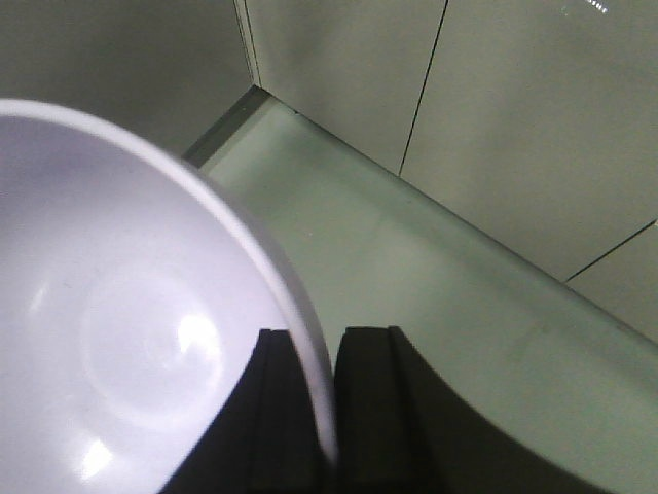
camera depth of the surface at (497, 297)	115.8 centimetres
the surface at (208, 98) distance from lens	111.1 centimetres
the surface at (600, 137) depth	68.0 centimetres
range to the surface at (328, 224)	122.5 centimetres
